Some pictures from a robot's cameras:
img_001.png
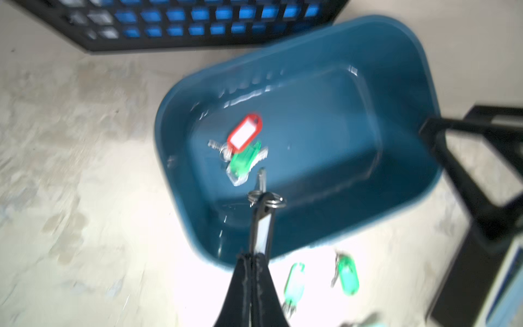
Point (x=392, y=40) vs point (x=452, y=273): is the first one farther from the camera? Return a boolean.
false
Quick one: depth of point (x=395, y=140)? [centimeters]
20.8 cm
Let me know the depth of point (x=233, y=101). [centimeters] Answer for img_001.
20.5 cm
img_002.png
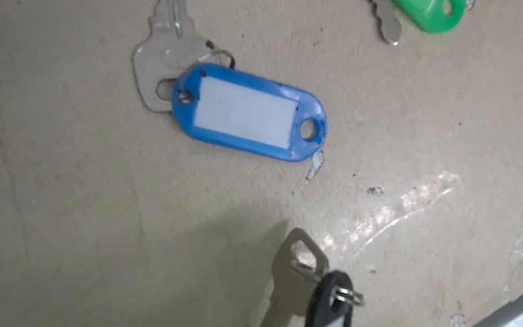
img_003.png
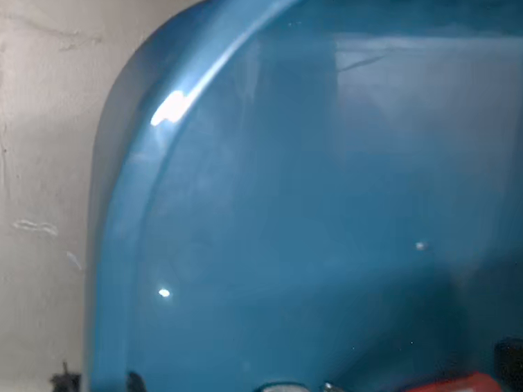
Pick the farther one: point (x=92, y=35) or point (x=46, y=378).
point (x=92, y=35)
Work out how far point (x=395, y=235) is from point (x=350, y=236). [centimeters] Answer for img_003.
1.6 cm
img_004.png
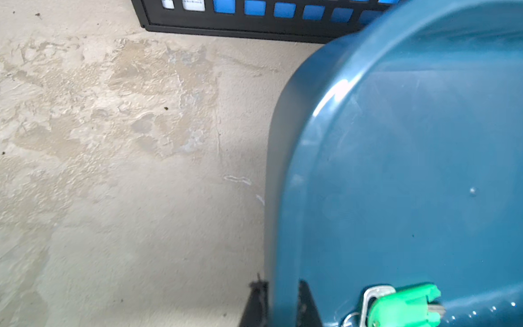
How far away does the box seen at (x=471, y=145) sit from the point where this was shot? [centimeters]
13.6 cm
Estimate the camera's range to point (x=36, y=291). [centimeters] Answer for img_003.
15.5 cm
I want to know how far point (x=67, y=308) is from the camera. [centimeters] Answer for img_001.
20.4 cm
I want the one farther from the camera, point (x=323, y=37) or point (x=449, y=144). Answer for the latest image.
point (x=323, y=37)
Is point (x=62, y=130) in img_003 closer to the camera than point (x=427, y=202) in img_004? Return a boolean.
false
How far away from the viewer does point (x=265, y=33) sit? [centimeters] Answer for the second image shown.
12.0 cm
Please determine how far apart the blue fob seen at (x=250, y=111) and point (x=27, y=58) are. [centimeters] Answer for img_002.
6.1 cm
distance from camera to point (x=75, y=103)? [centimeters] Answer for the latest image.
19.8 cm
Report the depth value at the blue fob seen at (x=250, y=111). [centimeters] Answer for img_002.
11.8 cm
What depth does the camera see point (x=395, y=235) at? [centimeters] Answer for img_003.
18.0 cm
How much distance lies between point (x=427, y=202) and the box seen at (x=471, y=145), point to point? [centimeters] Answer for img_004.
3.3 cm
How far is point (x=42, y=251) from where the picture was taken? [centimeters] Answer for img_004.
17.5 cm
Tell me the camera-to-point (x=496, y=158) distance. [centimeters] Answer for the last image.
14.0 cm
